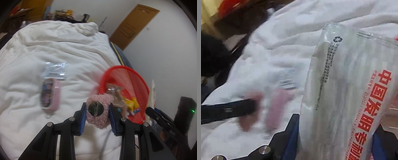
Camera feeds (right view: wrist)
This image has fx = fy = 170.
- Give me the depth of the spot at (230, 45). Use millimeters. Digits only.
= 1599
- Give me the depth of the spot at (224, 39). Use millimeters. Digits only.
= 1973
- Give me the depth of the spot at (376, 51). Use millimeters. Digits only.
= 105
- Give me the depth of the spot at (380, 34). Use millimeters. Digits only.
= 423
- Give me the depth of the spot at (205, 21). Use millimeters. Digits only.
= 1766
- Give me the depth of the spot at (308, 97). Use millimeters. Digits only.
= 114
